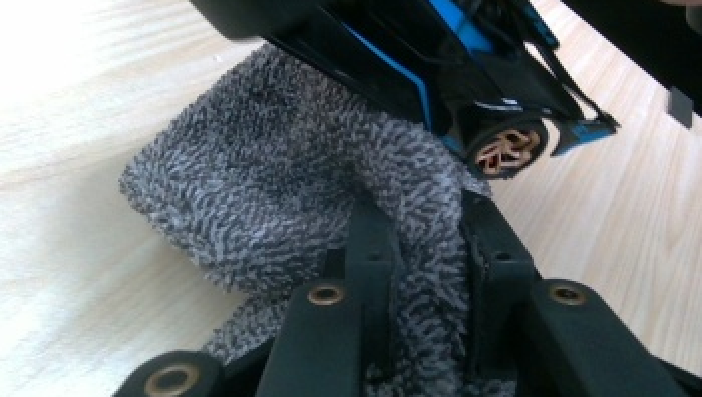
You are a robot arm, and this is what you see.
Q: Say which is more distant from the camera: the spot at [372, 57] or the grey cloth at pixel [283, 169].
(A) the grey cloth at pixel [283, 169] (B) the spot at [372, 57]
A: (A)
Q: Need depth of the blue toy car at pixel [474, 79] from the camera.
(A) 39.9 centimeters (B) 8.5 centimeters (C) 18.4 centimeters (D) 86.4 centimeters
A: (B)
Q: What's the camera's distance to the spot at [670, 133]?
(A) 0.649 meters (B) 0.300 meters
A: (B)
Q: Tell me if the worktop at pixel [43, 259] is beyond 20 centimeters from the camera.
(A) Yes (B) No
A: (B)
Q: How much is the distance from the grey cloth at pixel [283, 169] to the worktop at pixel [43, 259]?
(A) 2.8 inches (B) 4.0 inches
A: (A)
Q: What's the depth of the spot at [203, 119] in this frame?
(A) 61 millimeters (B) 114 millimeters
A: (B)
